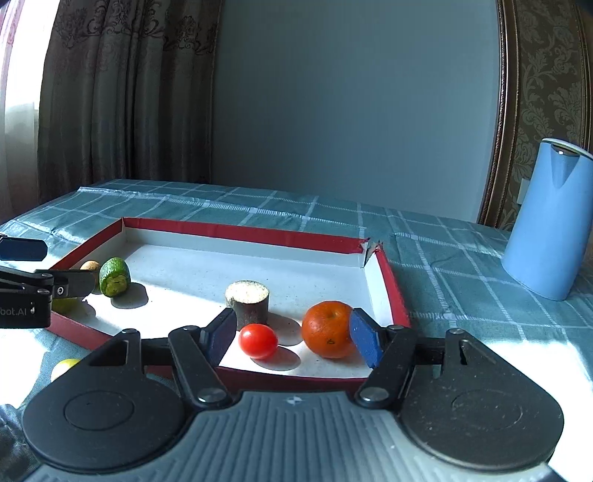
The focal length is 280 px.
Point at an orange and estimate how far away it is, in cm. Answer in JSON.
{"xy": [327, 329], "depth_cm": 18.3}
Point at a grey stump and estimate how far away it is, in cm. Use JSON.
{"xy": [247, 302], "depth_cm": 19.5}
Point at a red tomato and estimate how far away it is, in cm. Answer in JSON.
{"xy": [258, 341], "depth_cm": 17.4}
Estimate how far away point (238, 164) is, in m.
1.253
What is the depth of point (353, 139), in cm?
99.8
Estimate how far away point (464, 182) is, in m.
0.848
